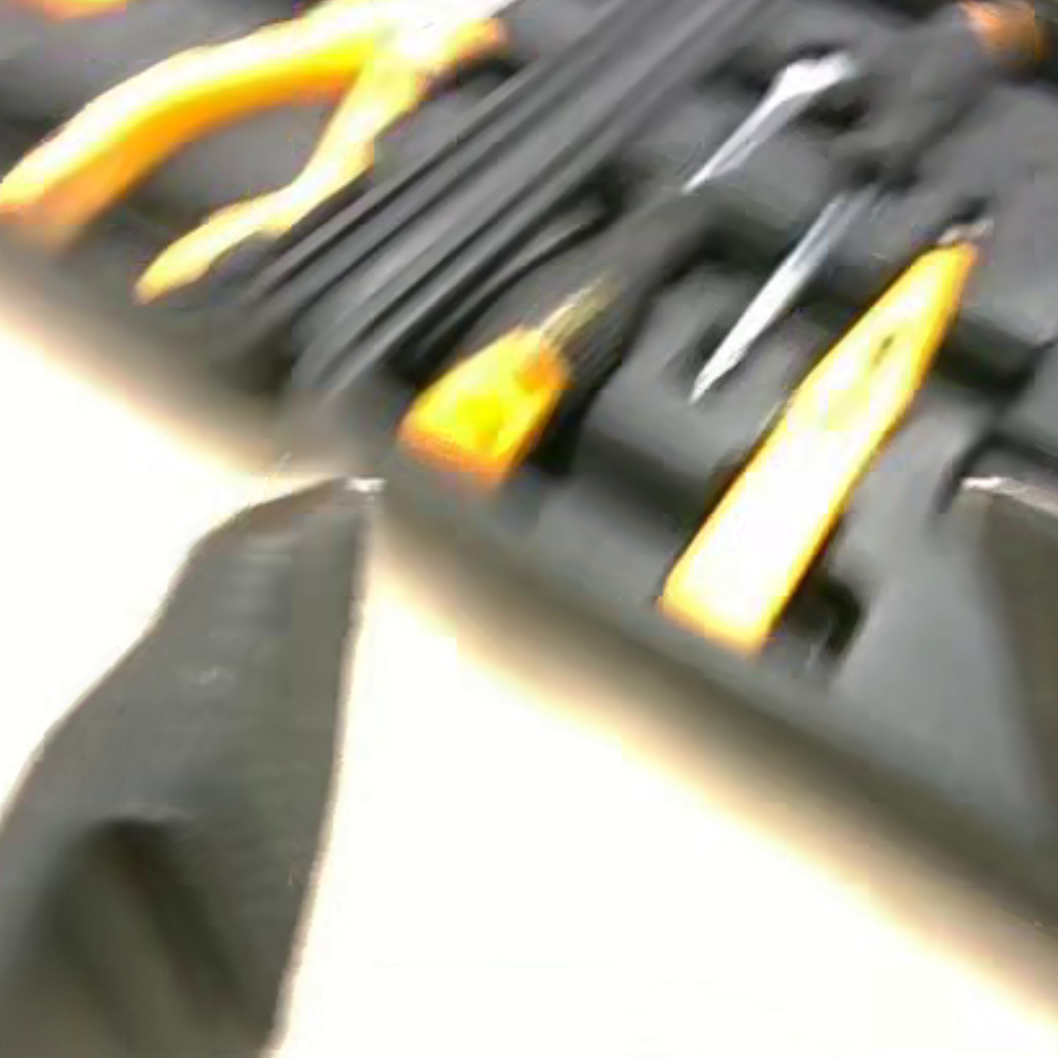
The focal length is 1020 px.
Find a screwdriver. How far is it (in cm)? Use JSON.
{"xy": [757, 545], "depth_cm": 17.3}
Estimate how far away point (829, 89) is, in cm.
25.5
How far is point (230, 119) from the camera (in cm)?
22.6
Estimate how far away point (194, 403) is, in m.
0.194
